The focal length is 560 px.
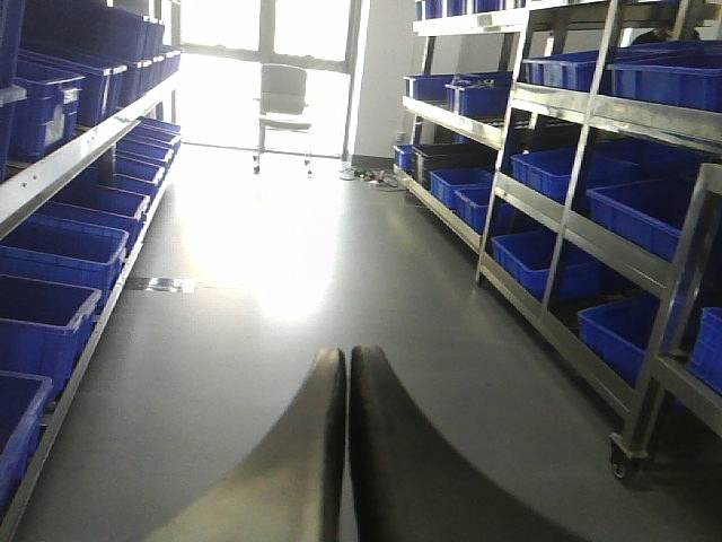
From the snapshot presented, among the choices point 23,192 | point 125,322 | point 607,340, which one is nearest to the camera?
point 23,192

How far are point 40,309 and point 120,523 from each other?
0.585m

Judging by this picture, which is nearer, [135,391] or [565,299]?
[135,391]

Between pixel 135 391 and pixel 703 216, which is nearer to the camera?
pixel 703 216

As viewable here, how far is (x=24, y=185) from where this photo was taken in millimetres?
992

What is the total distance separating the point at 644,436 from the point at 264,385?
3.652 feet

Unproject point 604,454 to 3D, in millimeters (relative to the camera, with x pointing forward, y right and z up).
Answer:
(1646, 750, -612)

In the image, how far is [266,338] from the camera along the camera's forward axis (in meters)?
2.079

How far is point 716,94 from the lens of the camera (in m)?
1.436

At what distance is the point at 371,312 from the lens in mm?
2385

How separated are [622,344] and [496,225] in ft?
3.613

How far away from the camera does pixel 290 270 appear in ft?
9.008

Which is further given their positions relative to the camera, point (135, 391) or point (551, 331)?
point (551, 331)

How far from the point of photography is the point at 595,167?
2.085 meters

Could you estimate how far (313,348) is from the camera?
2.042 m

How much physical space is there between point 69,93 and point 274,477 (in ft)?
4.131

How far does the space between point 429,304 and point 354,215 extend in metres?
1.399

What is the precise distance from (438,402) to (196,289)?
3.860 feet

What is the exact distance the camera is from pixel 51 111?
109.1 centimetres

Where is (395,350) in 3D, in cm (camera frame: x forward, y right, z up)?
(210.0, 17.6, -39.5)

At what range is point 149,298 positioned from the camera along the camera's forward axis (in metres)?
2.291

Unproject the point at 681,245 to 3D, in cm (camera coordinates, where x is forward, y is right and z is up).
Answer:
(139.0, 82.6, 0.2)

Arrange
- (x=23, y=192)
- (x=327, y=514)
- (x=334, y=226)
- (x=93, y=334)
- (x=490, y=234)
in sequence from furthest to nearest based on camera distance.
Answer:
1. (x=334, y=226)
2. (x=490, y=234)
3. (x=93, y=334)
4. (x=23, y=192)
5. (x=327, y=514)
